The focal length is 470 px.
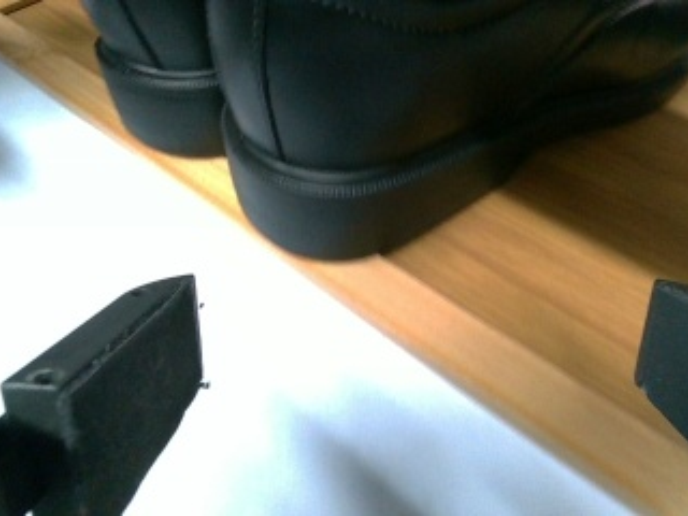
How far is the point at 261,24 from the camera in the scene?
114 millimetres

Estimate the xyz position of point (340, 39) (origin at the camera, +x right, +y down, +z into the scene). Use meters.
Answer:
(-0.001, -0.053, 0.112)

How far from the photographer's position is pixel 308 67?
4.67 inches

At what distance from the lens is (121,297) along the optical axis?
81mm

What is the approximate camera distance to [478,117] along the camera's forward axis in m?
0.15

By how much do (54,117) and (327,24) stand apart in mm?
185

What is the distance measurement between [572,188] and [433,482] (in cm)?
12.2

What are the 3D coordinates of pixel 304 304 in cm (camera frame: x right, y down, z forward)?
(-1.3, 1.6, 16.2)

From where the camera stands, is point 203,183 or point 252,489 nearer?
point 252,489

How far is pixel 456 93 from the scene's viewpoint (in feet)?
0.44

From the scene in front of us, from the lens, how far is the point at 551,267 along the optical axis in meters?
0.16

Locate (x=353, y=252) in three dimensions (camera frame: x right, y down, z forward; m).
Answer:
(0.004, -0.002, 0.159)

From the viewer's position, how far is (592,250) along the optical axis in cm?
16.1

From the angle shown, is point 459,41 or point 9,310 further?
point 9,310

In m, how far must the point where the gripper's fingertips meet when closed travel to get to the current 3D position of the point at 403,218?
0.05

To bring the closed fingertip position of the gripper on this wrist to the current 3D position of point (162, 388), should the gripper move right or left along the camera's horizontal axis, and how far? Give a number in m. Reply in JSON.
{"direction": "left", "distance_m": 0.045}

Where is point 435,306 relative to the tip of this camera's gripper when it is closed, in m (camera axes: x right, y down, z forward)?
(0.014, 0.009, 0.037)

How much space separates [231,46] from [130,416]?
0.10 metres

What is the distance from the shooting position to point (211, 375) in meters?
0.15

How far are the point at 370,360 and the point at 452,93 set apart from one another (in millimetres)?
85

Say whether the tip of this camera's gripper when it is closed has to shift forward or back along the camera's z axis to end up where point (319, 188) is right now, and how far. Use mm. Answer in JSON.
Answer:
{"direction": "forward", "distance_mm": 30}

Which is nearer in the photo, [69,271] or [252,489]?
[252,489]

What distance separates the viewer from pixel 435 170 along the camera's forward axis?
0.15 m

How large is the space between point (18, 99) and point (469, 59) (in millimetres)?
233

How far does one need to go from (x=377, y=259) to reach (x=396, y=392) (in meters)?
0.05
